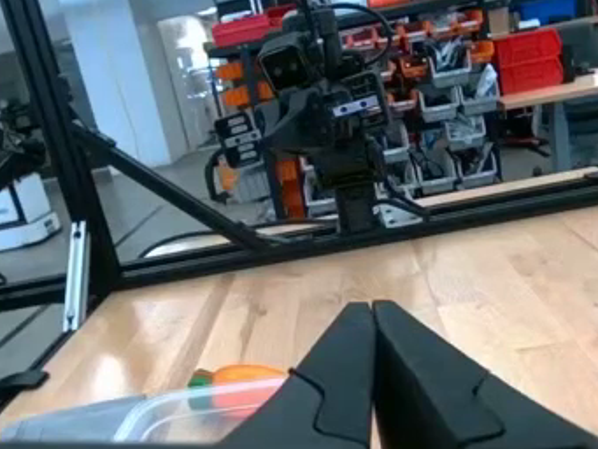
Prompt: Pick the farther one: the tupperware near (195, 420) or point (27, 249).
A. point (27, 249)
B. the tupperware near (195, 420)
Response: A.

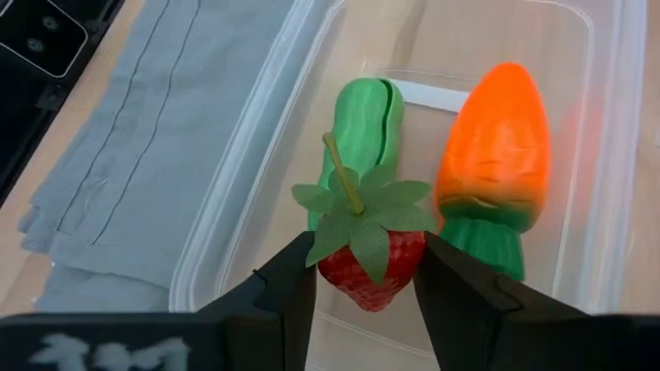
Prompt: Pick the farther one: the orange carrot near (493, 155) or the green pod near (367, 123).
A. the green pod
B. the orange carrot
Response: A.

